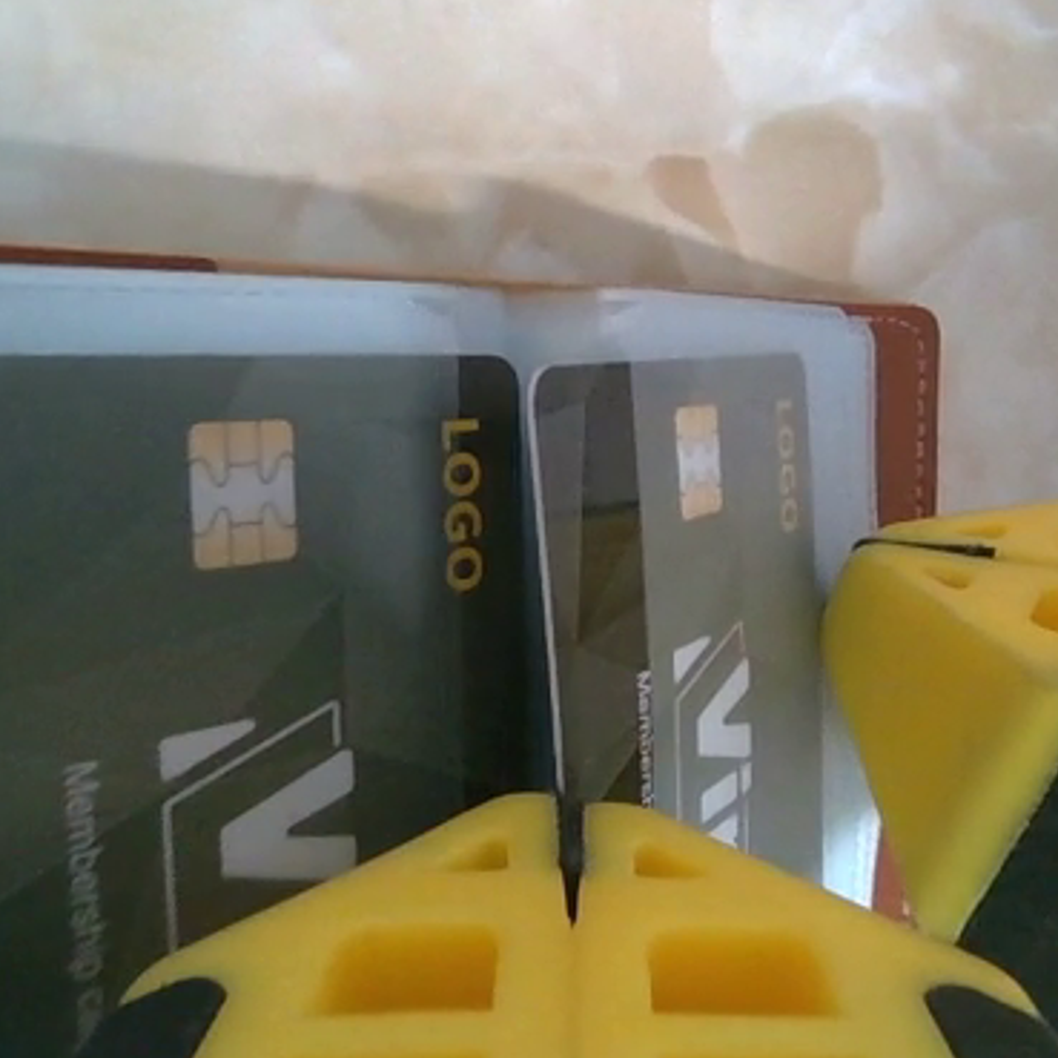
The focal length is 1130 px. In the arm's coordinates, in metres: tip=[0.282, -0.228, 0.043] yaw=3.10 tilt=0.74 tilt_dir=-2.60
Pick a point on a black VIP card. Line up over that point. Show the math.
Black VIP card: pixel (193, 635)
Going straight down, the gripper lands at: (402, 762)
Offset right in the picture ≈ -0.030 m
Offset up in the picture ≈ 0.022 m
Picture right, in the arm's axes = (cos(yaw), sin(yaw)) = (cos(3.10), sin(3.10)) = (-0.999, 0.042)
Picture up, in the arm's axes = (-sin(yaw), cos(yaw)) = (-0.042, -0.999)
Move = offset right × picture right + offset up × picture up = -0.030 × (-0.999, 0.042) + 0.022 × (-0.042, -0.999) = (0.029, -0.023) m
Goal = tip + move = (0.282, -0.228) + (0.029, -0.023) = (0.311, -0.251) m
Distance to move = √(0.029² + (-0.023)²) = 0.037 m
Already lined up (within 0.02 m)? 0.037 ≥ 0.02, so no
